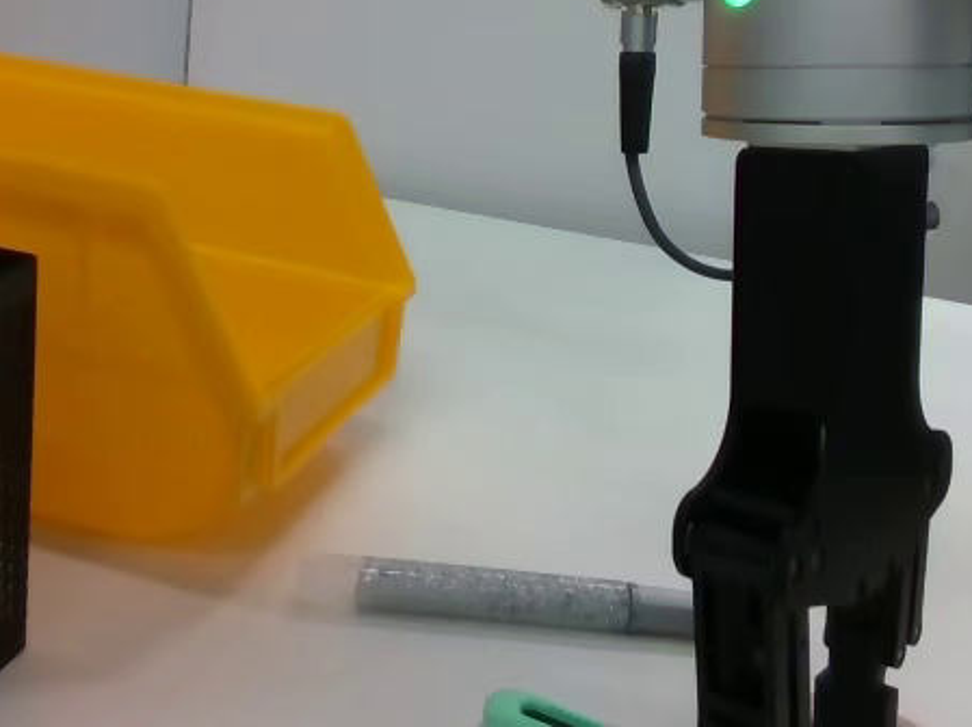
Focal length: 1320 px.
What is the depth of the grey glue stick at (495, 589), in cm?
36.7
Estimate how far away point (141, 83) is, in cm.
51.3
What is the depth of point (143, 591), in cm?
38.8
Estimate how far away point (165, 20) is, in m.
0.870
